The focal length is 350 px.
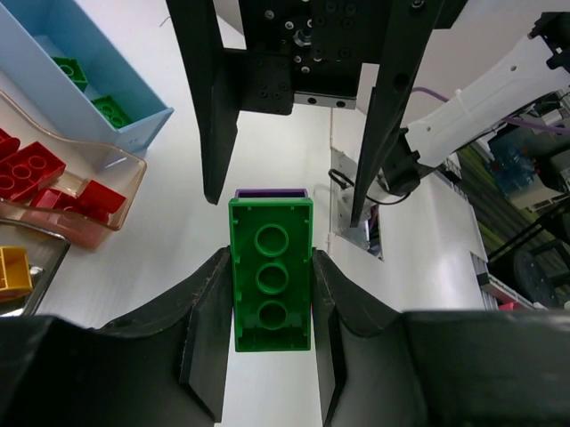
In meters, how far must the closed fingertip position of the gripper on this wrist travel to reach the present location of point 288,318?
0.03

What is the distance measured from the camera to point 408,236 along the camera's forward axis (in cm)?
74.1

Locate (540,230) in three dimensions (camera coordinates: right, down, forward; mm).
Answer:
(2378, 160, 3264)

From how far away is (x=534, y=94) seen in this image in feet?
1.34

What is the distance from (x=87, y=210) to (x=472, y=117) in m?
0.46

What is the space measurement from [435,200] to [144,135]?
2.559 feet

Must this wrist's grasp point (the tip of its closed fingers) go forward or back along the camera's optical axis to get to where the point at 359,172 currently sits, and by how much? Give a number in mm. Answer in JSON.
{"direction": "forward", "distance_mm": 46}

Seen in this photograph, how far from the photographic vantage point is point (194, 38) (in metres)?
0.18

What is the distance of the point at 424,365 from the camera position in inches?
1.32

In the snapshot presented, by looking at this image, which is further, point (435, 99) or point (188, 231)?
point (435, 99)

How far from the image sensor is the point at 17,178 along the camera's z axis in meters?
0.29

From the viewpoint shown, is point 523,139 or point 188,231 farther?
point 523,139

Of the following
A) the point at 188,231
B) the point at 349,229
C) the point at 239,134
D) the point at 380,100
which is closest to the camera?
the point at 380,100

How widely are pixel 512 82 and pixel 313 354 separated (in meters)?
0.41

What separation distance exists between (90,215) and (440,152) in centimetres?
44.7

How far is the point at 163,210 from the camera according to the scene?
0.39m

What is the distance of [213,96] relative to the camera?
0.20m

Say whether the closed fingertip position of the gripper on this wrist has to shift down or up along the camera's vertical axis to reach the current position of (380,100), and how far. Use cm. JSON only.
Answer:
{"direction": "up", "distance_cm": 7.8}

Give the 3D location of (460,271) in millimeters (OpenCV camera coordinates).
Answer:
(412, 139, 833)

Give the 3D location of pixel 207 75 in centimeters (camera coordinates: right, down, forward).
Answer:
(-4.5, -7.6, 19.1)

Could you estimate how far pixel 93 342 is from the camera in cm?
4.3

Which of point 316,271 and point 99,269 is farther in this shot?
point 99,269

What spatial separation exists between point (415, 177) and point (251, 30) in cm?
39.3

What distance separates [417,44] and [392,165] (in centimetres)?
38.6

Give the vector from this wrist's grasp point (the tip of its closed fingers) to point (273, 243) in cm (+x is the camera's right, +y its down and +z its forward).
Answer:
(0.1, -0.7, -1.5)

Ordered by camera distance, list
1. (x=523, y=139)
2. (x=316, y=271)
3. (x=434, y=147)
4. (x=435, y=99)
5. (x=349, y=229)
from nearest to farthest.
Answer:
(x=316, y=271)
(x=434, y=147)
(x=349, y=229)
(x=435, y=99)
(x=523, y=139)

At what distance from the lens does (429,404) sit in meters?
0.03
